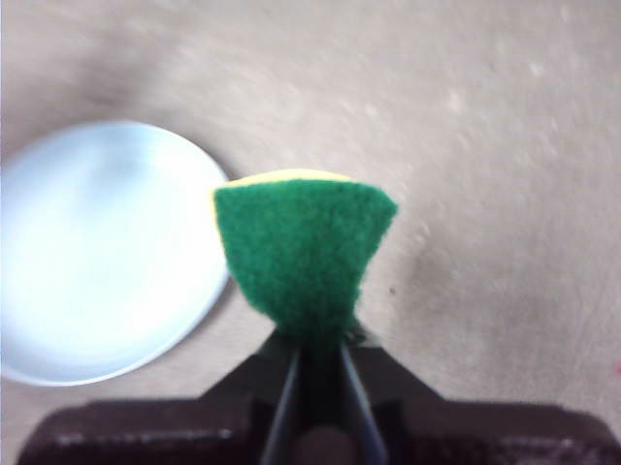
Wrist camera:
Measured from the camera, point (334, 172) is 14.2 inches away.
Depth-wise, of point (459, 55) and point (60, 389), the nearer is point (60, 389).
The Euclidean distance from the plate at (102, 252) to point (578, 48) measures 17.9 inches.
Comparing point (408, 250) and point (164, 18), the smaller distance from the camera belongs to point (408, 250).
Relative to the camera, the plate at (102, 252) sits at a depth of 13.0 inches.
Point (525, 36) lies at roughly 16.5 inches from the camera.
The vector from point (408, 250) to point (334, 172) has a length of 3.5 inches.
